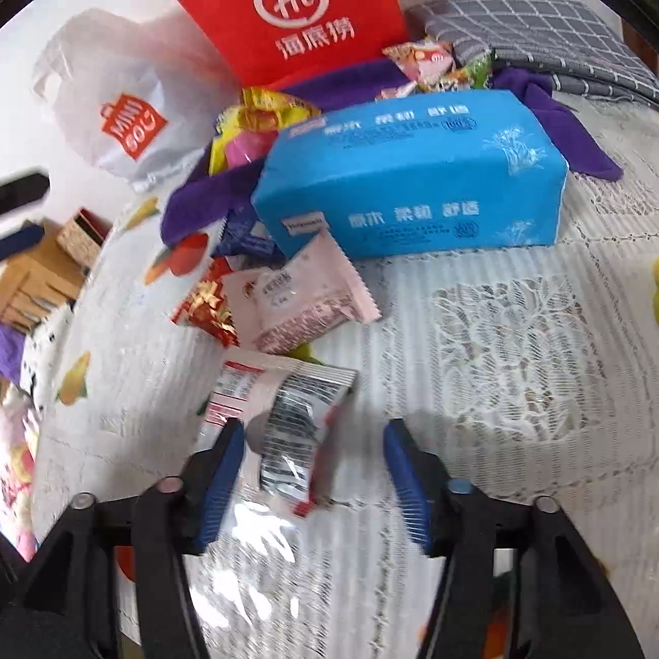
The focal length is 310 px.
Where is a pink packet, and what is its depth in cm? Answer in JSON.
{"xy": [282, 309], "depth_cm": 15.2}
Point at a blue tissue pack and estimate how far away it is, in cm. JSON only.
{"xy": [448, 170], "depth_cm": 10.8}
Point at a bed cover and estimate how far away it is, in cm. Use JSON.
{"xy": [529, 374], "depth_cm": 10.8}
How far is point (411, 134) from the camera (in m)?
0.115
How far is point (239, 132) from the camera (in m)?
0.223
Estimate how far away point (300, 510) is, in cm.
11.5
